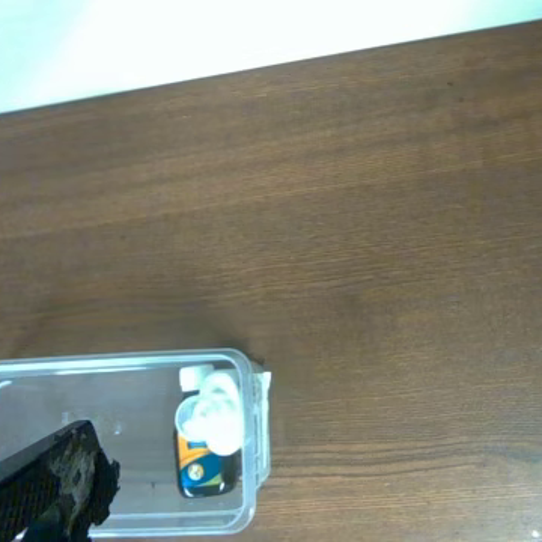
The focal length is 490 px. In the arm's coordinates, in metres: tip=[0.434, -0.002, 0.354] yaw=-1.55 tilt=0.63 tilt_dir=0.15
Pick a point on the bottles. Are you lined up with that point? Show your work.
Bottles: at (213, 429)
Where the gripper would land if lowered vertically: (375, 383)
Error right in the picture ≈ -0.119 m
Error up in the picture ≈ -0.031 m
Picture right, in the arm's axes = (cos(yaw), sin(yaw)) = (cos(-1.55), sin(-1.55)) = (0.021, -1.000)
Picture up, in the arm's axes = (-sin(yaw), cos(yaw)) = (1.000, 0.021)
Move = error right * picture right + error up * picture up = -0.119 * (0.021, -1.000) + (-0.031) * (1.000, 0.021) = (-0.033, 0.118) m
New position = tip + move = (0.434, -0.002) + (-0.033, 0.118) = (0.401, 0.116) m
Distance to move = sqrt((-0.033)^2 + 0.118^2) = 0.123 m
Lined up (within 0.02 m)? 0.123 >= 0.02, so no
